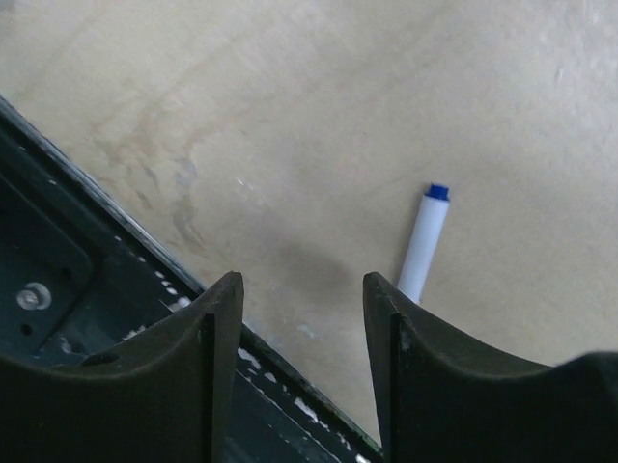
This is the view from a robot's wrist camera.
Query: Say which is nearer to the lens: pixel (508, 83) or pixel (220, 381). Answer in JSON.
Result: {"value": "pixel (220, 381)"}
Query: Give me the depth of pixel (609, 285). Give it in centimetres. Answer in JSON.
Result: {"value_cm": 15.6}
Query: distance from camera to pixel (486, 325) (centimetres)? Answer in JSON.
Result: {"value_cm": 16.8}
Query: Range to pixel (351, 298) (centimetres)? Answer in JSON.
Result: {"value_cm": 17.7}
Query: Need depth of pixel (50, 433) from the camera. Give it in centimetres. Answer in JSON.
Result: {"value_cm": 4.3}
Query: Say the depth of pixel (412, 101). Give it in centimetres. Answer in JSON.
Result: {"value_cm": 15.6}
